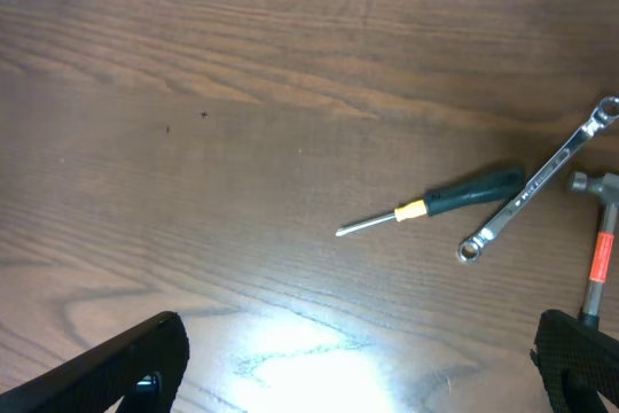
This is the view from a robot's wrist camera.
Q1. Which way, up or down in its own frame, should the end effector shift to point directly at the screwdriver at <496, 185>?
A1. down

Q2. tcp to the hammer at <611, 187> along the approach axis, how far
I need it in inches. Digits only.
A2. 7.0

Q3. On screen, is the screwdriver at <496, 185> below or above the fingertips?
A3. Above.

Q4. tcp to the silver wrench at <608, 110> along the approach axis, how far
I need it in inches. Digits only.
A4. 8.3

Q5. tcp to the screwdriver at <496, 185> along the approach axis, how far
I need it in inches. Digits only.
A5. 7.3

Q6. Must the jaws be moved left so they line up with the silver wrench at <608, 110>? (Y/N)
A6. N.

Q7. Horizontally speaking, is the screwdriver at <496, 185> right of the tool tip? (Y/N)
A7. Y.

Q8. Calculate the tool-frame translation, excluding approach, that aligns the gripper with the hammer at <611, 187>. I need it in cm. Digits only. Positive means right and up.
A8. (18.5, -2.8)

